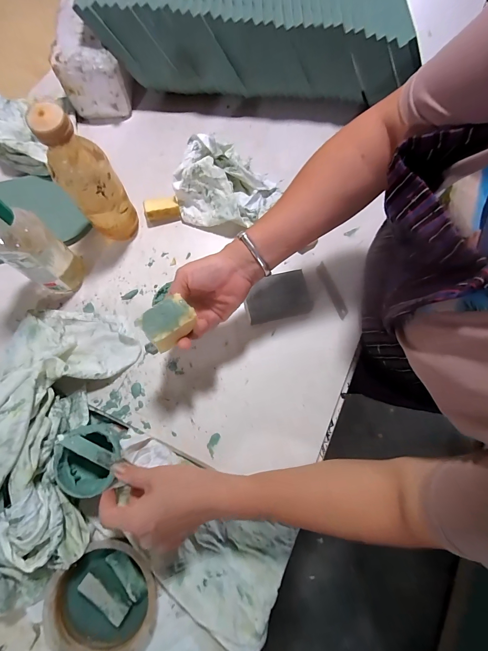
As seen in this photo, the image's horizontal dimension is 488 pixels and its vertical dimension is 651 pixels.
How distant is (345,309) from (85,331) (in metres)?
0.408

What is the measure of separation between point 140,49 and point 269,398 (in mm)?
599

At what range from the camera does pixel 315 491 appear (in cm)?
33.2

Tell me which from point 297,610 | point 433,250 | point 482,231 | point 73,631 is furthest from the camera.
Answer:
point 297,610

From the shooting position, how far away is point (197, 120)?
0.574 m

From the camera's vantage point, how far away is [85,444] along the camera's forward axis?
1.199 ft

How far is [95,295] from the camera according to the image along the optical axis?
47.6cm

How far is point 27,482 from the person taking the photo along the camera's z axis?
34.1 cm

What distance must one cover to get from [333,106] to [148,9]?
343mm

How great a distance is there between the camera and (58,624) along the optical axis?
35.6 cm

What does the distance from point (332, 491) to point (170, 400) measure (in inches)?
9.47

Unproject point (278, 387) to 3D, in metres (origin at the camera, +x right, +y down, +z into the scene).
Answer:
(0.051, 0.093, 0.443)

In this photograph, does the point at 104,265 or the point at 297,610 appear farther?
the point at 297,610

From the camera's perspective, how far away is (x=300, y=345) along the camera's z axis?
459 mm

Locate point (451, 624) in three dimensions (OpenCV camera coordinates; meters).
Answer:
(0.722, 1.040, 1.032)

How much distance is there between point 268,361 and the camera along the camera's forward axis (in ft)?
1.488

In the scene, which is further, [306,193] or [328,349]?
[328,349]

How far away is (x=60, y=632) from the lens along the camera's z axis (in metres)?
0.353

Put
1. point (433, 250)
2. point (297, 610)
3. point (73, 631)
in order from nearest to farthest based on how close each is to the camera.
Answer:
point (433, 250) → point (73, 631) → point (297, 610)

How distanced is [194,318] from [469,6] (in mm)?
1080

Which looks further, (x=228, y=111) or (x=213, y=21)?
(x=228, y=111)

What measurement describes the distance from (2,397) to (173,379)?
20.7cm

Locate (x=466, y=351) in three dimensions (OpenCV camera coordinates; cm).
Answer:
(16.9, 1.9, 22.6)
